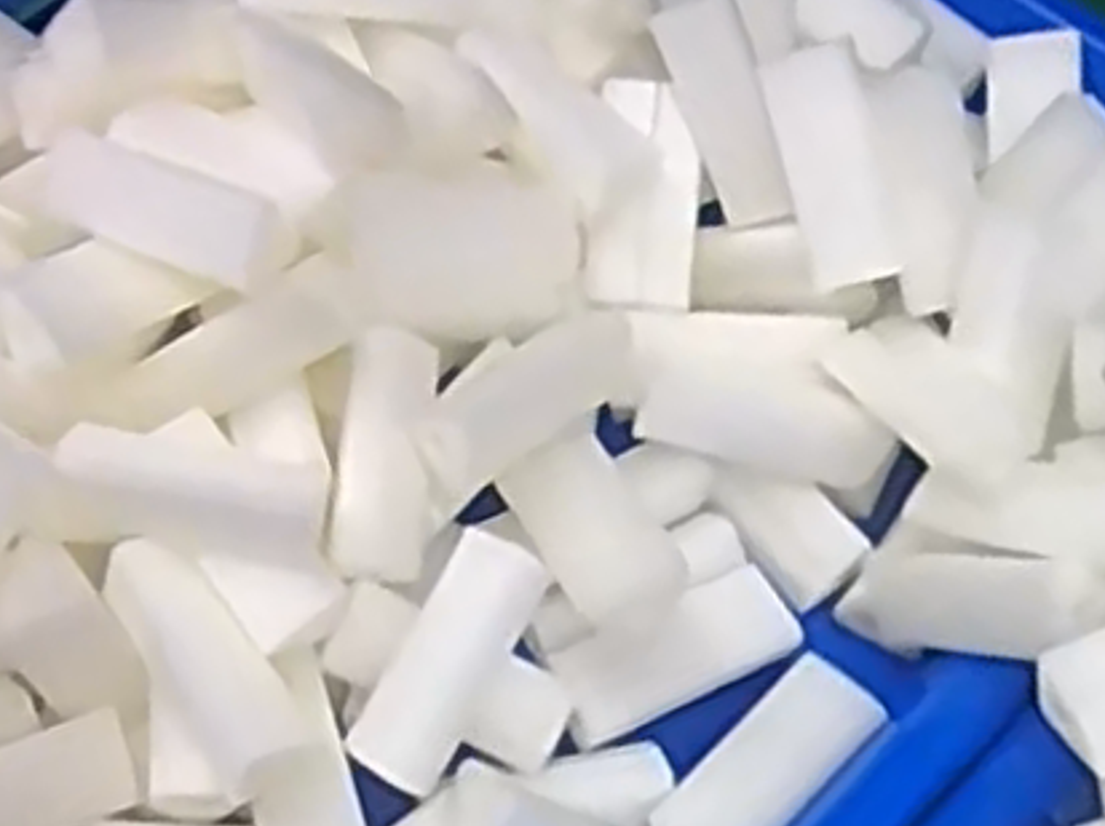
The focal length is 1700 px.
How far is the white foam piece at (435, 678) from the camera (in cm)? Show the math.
Opposite edges: (517, 543), (381, 778)
Real size ≈ 4.8 cm
Size in the image = √((517 − 381)² + (778 − 543)²) = 272 px
Distance = focal length × real size / size in the image = 1700 × 4.8 / 272 = 30.0 cm
